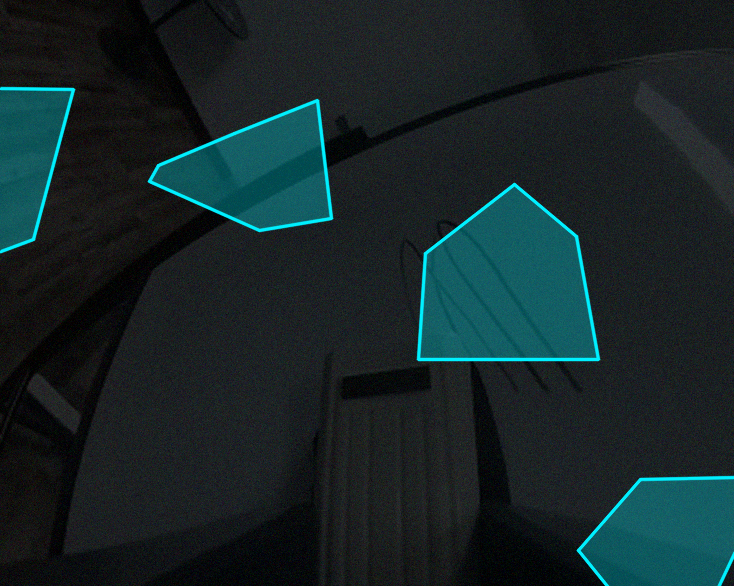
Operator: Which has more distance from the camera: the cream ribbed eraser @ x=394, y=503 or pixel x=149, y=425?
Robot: The farther one is pixel x=149, y=425.
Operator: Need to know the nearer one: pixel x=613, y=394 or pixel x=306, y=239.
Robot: Going with pixel x=613, y=394.
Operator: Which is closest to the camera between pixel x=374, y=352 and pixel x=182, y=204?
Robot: Pixel x=374, y=352 is in front.
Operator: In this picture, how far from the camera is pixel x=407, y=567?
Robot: 7.4 centimeters from the camera.
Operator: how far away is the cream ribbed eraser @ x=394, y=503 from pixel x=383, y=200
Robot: The distance is about 21.8 centimeters.
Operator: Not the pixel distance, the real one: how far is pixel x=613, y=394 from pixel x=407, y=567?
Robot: I get 9.5 centimeters.
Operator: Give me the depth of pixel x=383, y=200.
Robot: Estimated at 25.8 centimeters.
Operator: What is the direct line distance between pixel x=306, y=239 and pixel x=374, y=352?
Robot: They're about 17.4 centimeters apart.
